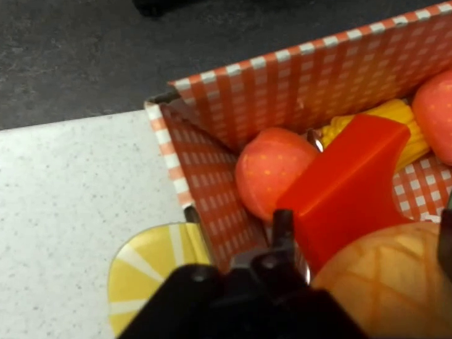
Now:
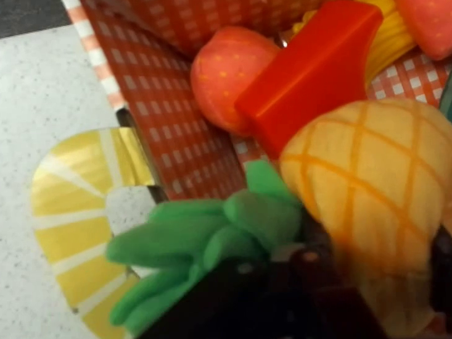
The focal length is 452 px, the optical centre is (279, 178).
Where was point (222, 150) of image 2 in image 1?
[257, 235]
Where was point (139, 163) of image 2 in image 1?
[201, 255]
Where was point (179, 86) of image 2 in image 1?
[226, 178]
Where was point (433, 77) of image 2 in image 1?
[446, 176]
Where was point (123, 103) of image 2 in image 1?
[191, 201]
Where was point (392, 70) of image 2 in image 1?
[410, 167]
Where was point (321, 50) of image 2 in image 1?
[358, 159]
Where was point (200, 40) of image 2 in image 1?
[245, 138]
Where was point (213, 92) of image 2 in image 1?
[257, 187]
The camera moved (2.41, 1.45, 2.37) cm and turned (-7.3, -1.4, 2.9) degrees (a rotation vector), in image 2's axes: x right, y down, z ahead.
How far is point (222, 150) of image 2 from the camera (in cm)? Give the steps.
Match in image 1: (257, 235)
Lens distortion: small
With the camera's turn undone = (257, 235) rotated by (7.3, 1.4, -2.9) degrees = (270, 178)
Parallax in x = 270 − 222 = 48 px
Pixels from centre = 270 − 279 = -9 px
Depth = (focal length × move right − pixels from centre × move ahead) / parallax = (452 × 2.41 − (-9) × 2.37) / 48 = (1089.32 − (-21.33)) / 48 = 1110.65 / 48 = 23.1 cm
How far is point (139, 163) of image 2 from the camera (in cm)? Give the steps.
Match in image 1: (201, 255)
Lens distortion: small
With the camera's turn undone = (201, 255) rotated by (7.3, 1.4, -2.9) degrees = (216, 200)
Parallax in x = 216 − 139 = 77 px
Pixels from centre = 216 − 279 = -63 px
Depth = (focal length × move right − pixels from centre × move ahead) / parallax = (452 × 2.41 − (-63) × 2.37) / 77 = (1089.32 − (-149.31)) / 77 = 1238.63 / 77 = 16.1 cm
